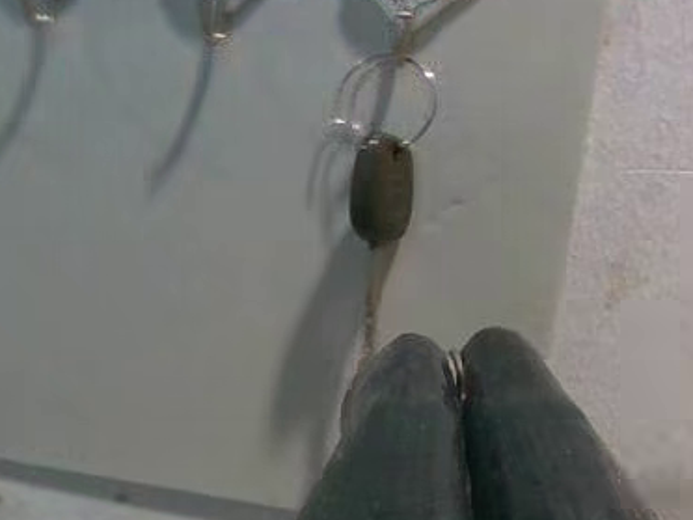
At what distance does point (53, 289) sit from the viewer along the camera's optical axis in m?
0.262

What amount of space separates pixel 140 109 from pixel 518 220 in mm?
125

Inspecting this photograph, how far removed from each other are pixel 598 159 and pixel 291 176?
9.5 cm

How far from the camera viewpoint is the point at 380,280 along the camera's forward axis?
240 millimetres

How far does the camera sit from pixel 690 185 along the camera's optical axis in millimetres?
226

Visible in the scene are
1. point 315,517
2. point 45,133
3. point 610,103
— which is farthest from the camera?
point 45,133

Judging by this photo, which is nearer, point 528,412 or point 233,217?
point 528,412

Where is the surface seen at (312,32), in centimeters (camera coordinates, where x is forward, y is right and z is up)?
(23.6, -1.0, 6.8)

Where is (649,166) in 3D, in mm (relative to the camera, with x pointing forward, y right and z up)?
(227, 91, 28)

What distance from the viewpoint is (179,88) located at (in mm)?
246

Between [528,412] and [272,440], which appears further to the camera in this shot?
[272,440]

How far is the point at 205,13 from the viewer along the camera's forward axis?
241 mm

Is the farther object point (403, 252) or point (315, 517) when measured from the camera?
point (403, 252)

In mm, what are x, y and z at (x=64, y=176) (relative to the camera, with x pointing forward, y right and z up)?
(256, -93, 27)

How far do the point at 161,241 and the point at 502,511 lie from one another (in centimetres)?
20.5

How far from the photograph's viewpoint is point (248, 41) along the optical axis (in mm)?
240

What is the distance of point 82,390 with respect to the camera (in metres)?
0.265

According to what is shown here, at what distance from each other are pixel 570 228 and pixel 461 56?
2.41 inches

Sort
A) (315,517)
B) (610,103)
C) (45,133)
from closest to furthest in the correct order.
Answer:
(315,517), (610,103), (45,133)

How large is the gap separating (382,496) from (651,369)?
7.70 inches

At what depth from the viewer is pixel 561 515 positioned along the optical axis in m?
0.061

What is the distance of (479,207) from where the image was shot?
233 millimetres

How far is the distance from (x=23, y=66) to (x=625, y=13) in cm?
18.8
